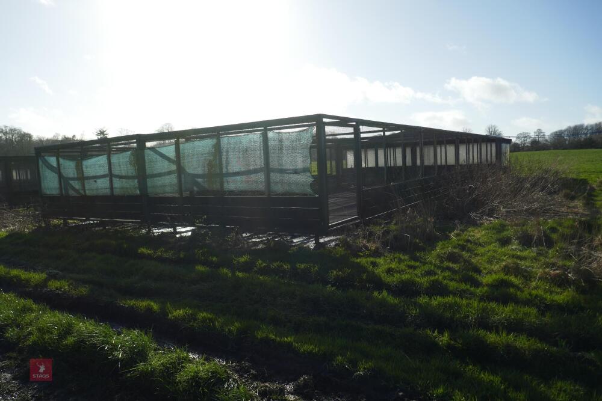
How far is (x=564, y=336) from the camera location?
406 cm

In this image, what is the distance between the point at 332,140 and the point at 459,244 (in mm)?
7996

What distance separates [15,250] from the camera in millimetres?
9250

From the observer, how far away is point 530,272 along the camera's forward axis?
5711mm

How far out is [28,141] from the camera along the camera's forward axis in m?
42.6

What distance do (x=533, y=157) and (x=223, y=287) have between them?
21875 millimetres

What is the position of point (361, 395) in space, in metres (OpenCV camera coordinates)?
(0.46, 1.49, 3.30)

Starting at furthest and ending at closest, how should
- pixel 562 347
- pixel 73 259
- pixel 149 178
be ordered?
pixel 149 178 > pixel 73 259 > pixel 562 347

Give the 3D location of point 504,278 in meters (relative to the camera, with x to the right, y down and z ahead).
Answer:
(2.57, 0.99, 5.46)

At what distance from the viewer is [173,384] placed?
3.50 meters

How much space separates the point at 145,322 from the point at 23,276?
339 cm

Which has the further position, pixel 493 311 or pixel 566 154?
pixel 566 154

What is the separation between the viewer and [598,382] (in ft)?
11.1

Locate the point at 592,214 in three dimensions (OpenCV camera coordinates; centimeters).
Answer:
(649, 31, 961)

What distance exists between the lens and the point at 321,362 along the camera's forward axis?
381 cm

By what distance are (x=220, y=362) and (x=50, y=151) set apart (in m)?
11.6

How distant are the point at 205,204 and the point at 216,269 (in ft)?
10.6

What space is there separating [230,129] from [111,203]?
469 cm

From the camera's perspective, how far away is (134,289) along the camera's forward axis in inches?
242

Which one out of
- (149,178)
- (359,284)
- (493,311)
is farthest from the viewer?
(149,178)

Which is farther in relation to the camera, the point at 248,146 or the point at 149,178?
the point at 149,178

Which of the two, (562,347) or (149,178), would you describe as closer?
(562,347)

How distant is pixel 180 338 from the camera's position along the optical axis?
15.0ft
